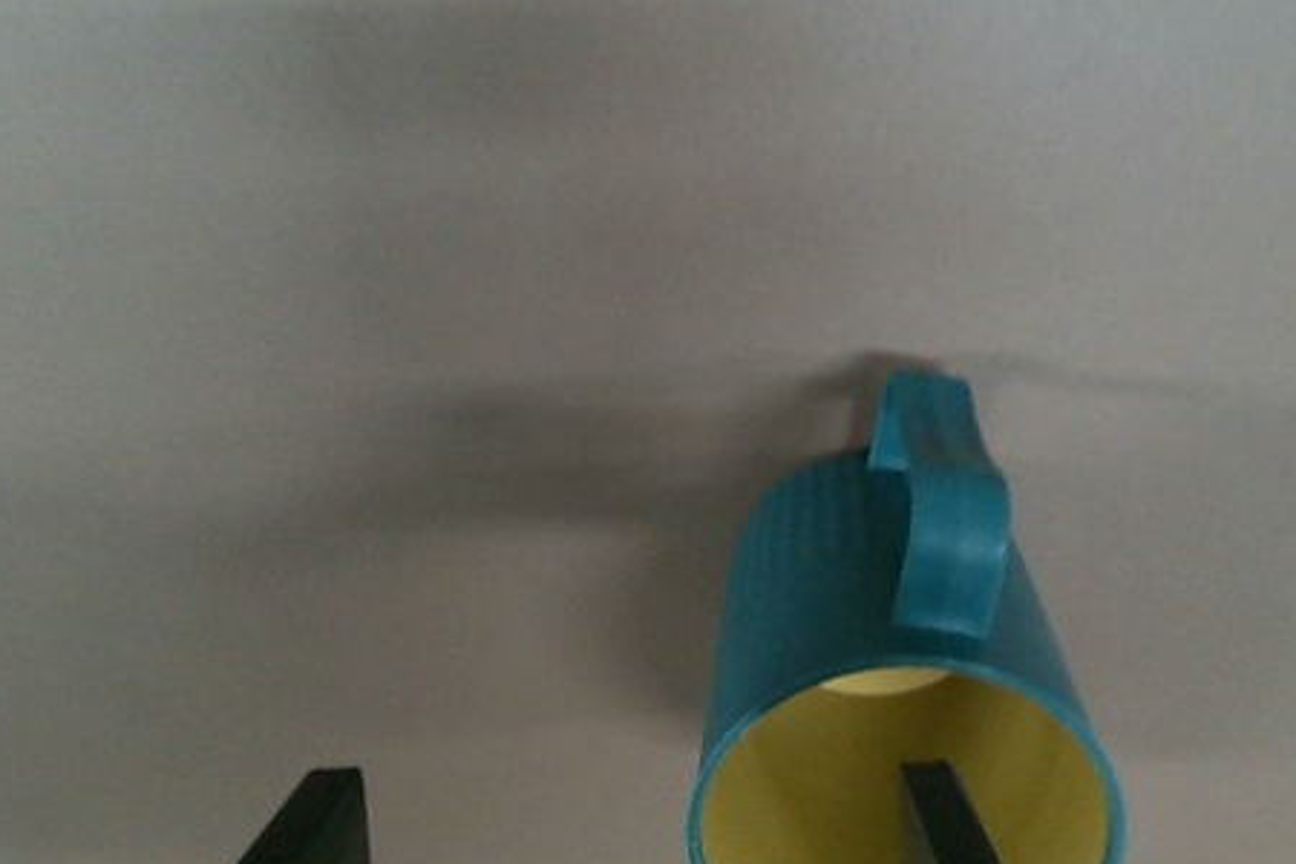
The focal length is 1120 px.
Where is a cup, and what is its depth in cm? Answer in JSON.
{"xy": [885, 643], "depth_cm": 20.4}
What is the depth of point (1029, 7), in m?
0.238
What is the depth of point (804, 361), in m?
0.272
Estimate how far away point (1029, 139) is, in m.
0.248
